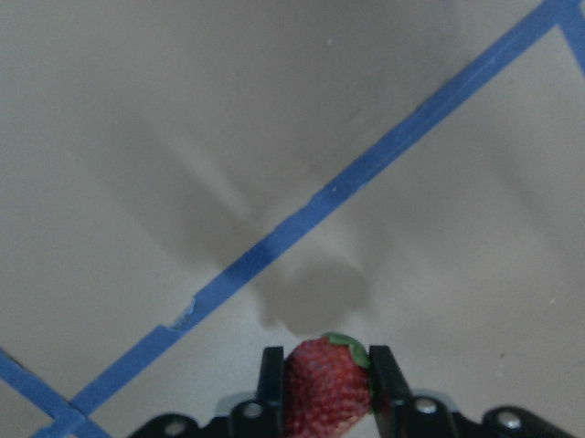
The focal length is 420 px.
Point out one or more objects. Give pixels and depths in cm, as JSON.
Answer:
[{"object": "desk", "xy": [184, 137], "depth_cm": 14.6}, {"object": "held strawberry", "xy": [322, 397], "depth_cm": 13.0}]

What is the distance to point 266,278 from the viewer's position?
16.4cm

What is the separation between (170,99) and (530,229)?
0.149 meters

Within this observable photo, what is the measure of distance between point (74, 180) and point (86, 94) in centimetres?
2.9

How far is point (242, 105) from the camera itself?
0.146m

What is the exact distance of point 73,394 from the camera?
0.541ft

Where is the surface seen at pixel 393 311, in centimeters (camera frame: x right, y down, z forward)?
(4.1, 3.8, 17.5)

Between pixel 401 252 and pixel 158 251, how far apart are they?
93mm

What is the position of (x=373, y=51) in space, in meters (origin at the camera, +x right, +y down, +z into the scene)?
(0.028, -0.059, 0.148)

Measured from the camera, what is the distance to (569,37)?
6.12 inches

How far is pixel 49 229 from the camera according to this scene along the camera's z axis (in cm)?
14.8

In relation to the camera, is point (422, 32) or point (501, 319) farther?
point (501, 319)

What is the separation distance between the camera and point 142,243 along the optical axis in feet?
0.505

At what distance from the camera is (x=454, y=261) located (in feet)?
0.566

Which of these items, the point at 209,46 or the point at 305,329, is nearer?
the point at 209,46

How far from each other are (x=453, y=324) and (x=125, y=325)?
0.437ft

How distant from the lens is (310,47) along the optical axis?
144mm
